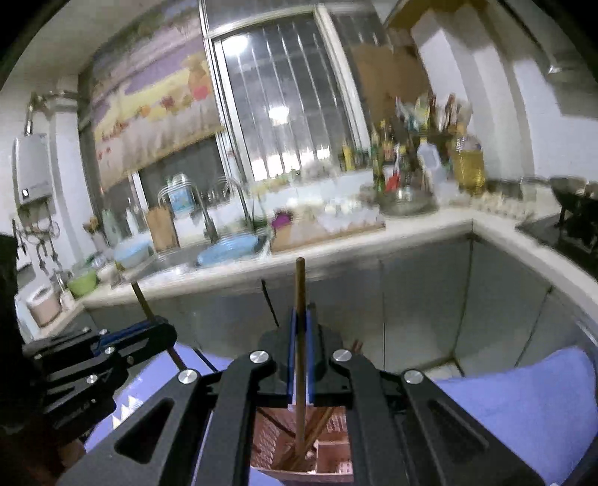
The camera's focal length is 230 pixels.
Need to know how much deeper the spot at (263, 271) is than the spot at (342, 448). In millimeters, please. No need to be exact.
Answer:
505
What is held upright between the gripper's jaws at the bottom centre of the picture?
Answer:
A thin brown stick, like a chopstick
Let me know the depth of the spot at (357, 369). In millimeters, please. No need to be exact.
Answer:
73
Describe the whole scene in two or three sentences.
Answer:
A kitchen is seen from behind a black gripper, with a thin brown stick held upright between its jaws and a pinkish basket holding more sticks below. An L-shaped counter with grey cabinets carries a sink, basins, bottles and other kitchen items. Behind it are a barred window, a patterned fabric covering and a wall-mounted water heater on the left.
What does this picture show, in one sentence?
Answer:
A black gripper holds a chopstick-like stick above a basket in a cluttered kitchen with a sink and a barred window.
